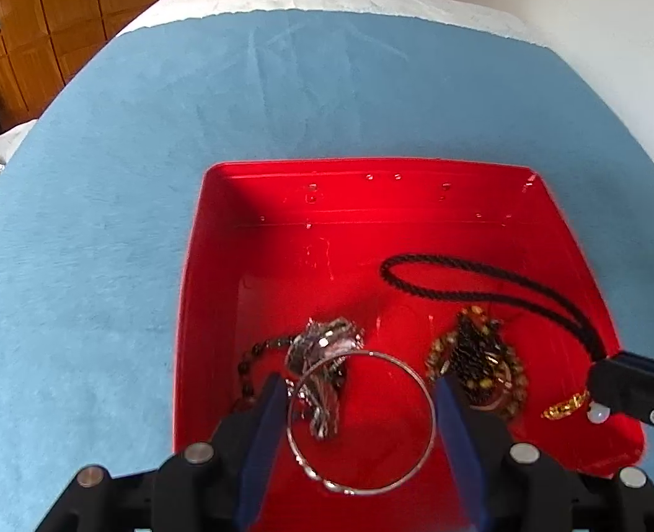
[request] Which would the camera see as farther away: the spot at x=173, y=25 or the spot at x=142, y=209?
[reply] spot at x=173, y=25
[request] What's the distance from my viewpoint to the spot at x=570, y=39? [centimetres] Roughly is fine.
[reply] 66
[request] How far does the camera sit from the spot at x=489, y=25? [centimetres] Roughly is fine.
[reply] 70
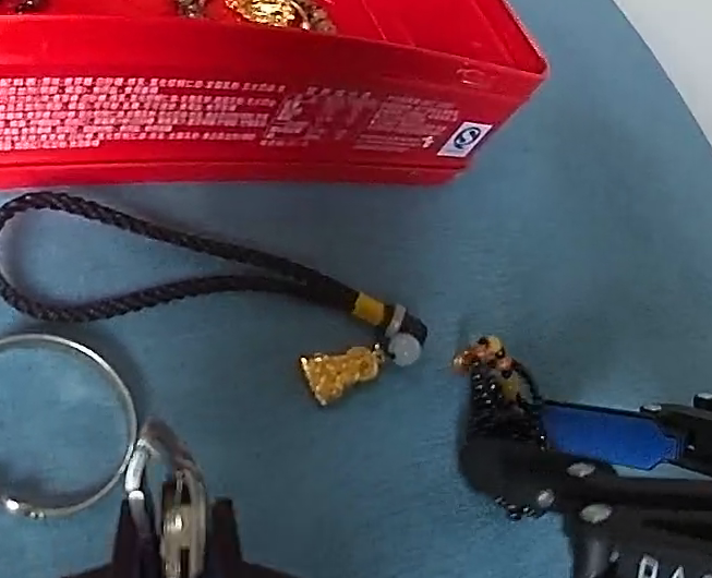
[request] Which would the camera see as farther away: the spot at x=260, y=129 or the spot at x=574, y=370?
[reply] spot at x=574, y=370
[request] What's the distance from my viewpoint to the spot at x=362, y=568? [centimetres] Roughly is fine.
[reply] 18
[request] How far does the camera sit from the spot at x=179, y=321? [centimetres] Roughly is fine.
[reply] 19
